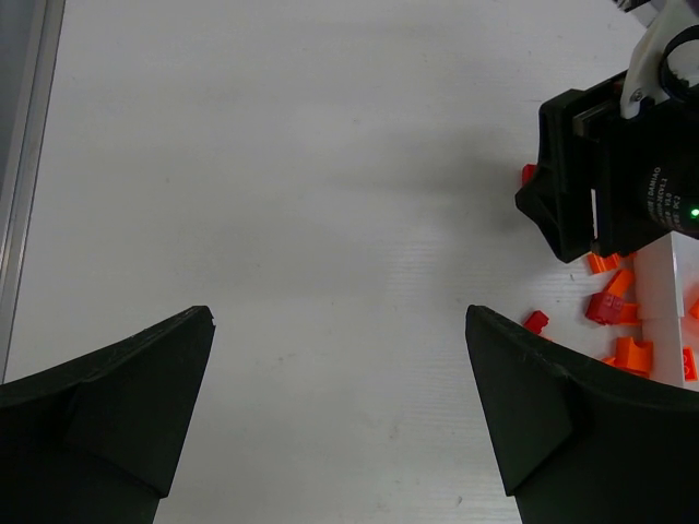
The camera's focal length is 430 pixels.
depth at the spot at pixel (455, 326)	31.7 centimetres.
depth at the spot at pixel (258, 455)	29.9 centimetres.
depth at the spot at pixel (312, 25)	35.8 centimetres.
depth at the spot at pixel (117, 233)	32.5 centimetres.
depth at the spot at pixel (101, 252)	32.3 centimetres.
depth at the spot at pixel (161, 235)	32.6 centimetres.
